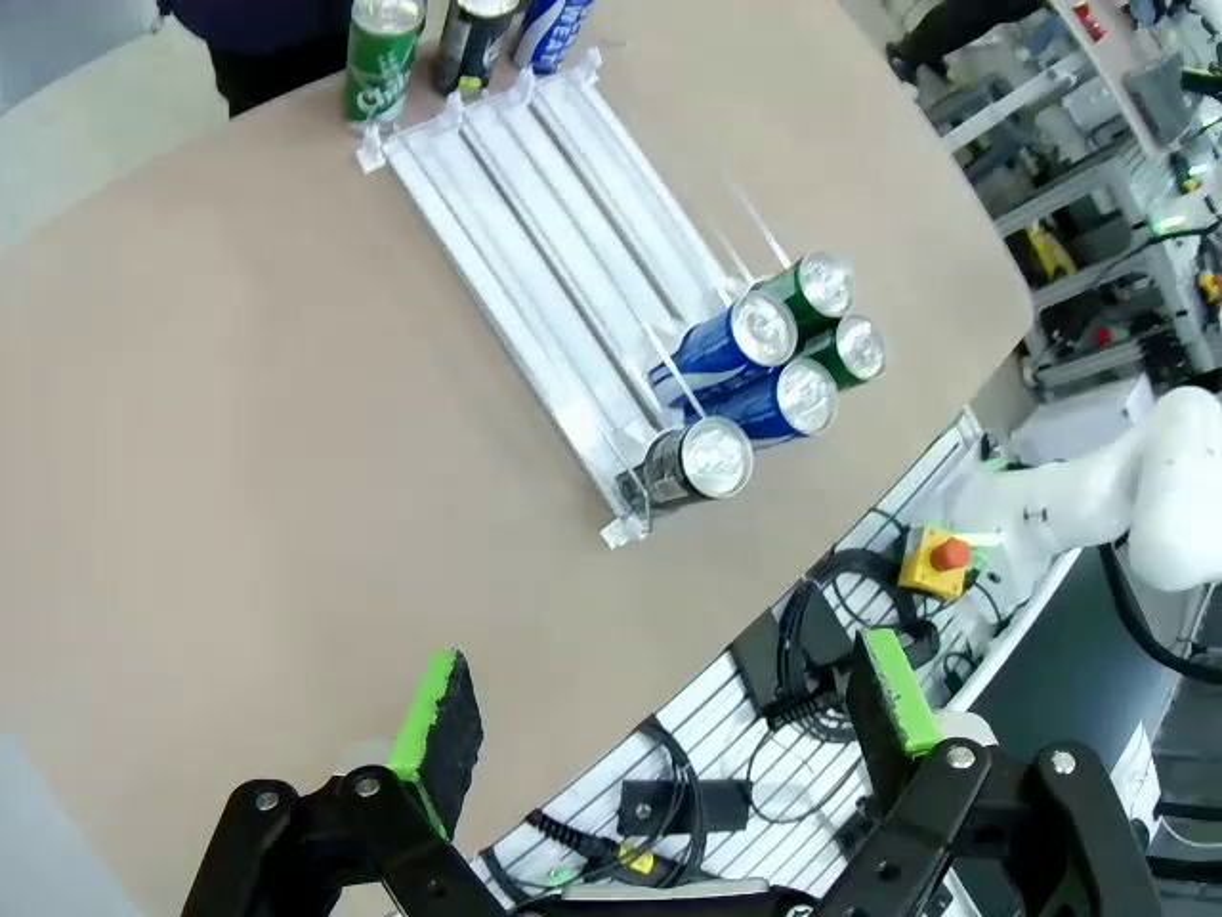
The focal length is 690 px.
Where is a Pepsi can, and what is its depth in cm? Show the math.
Pixel: (787, 405)
Edges: (762, 378), (791, 439)
Apparent span = sqrt((791 - 762)**2 + (439 - 378)**2) = 68 px
True span ~ 4.5 cm
Depth = focal length * true span / apparent span = 690 * 4.5 / 68 = 45.7 cm
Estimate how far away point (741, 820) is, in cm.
68.2
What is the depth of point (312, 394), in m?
0.469
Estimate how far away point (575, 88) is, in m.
0.583
